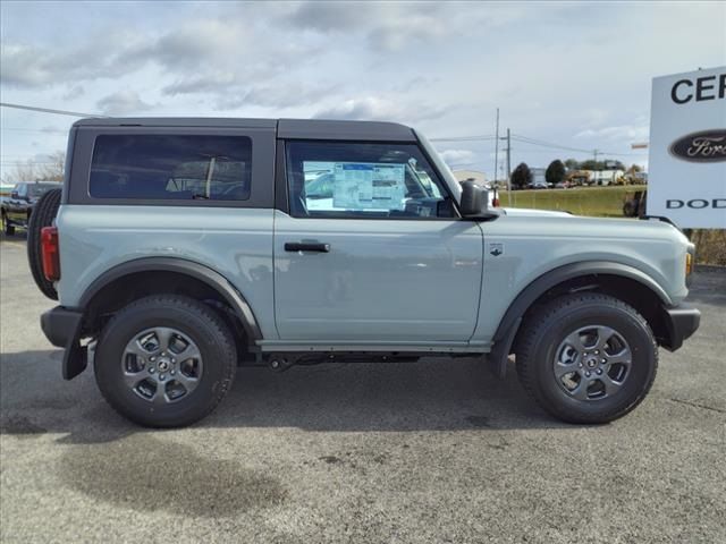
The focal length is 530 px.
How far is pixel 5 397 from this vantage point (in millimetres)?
4020

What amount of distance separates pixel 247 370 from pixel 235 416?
3.25ft

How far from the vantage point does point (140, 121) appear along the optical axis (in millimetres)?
3477

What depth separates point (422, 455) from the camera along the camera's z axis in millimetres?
3088

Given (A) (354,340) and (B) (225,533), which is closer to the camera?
(B) (225,533)

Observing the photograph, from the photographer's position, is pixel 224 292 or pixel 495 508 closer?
pixel 495 508

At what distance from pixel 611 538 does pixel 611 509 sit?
23 centimetres

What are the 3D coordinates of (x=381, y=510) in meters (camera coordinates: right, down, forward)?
(0.09, 1.14, 2.56)

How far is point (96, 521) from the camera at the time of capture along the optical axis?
2.48m

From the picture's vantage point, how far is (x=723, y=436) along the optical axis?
130 inches

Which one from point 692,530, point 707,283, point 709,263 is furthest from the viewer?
point 709,263

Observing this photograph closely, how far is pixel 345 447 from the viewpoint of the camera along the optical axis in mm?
3211

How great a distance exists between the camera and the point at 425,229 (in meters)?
3.38

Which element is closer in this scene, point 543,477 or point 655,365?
point 543,477

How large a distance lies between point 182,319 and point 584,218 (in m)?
2.73

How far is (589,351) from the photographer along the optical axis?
3.47m

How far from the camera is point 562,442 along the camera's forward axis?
3.24 m

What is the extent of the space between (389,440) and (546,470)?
3.01ft

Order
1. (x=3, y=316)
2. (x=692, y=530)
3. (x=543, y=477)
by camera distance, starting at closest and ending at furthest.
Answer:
(x=692, y=530) → (x=543, y=477) → (x=3, y=316)

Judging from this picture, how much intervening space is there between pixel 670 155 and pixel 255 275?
10.3 m

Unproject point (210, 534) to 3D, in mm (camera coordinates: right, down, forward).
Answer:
(-683, 1175, 2387)

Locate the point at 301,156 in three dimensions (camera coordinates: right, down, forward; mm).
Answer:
(-403, -751, 3479)

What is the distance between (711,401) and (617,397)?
3.16ft
